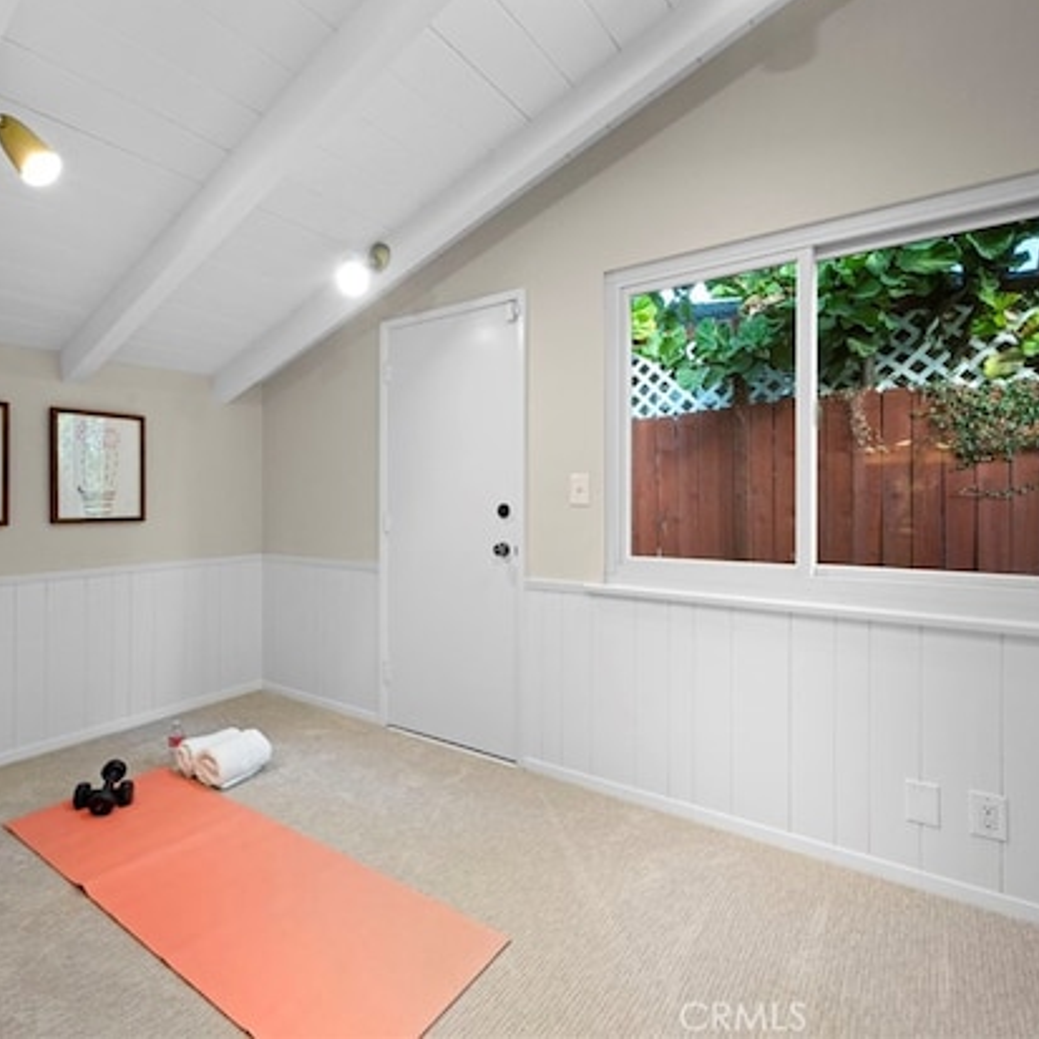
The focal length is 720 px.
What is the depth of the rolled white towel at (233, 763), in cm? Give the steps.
Edges: (198, 779), (269, 740)
True span ≈ 32.0 cm
Span in pixels = √((269 − 198)² + (779 − 740)²) = 81 px
Distance from the camera = focal length × true span ÷ span in pixels = 720 × 32.0 ÷ 81 = 284.4 cm
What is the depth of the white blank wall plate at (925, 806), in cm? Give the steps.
Edges: (922, 780), (922, 826)
True span ≈ 13.6 cm
Span in pixels = 826 − 780 = 46 px
Distance from the camera = focal length × true span ÷ span in pixels = 720 × 13.6 ÷ 46 = 212.9 cm
